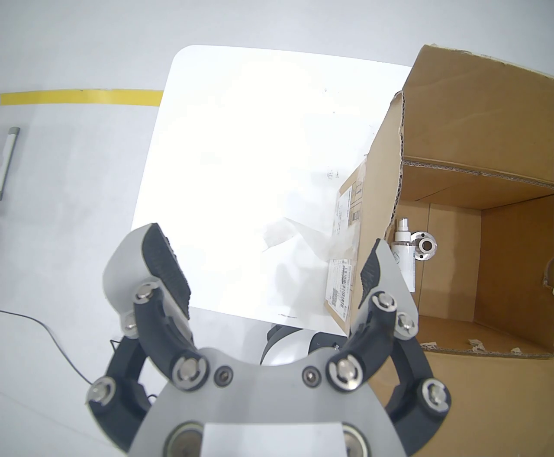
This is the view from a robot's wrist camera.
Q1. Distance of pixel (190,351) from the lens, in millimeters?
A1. 64 millimeters, roughly.

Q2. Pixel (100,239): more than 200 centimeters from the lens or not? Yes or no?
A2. No

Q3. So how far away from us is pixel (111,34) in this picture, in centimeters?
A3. Pixel (111,34) sits about 120.1 centimeters away.

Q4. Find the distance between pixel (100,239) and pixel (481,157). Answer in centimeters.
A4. Best guess: 145.7 centimeters.

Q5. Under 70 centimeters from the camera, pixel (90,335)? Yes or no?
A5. No

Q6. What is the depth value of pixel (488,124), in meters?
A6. It's about 0.199 meters away.

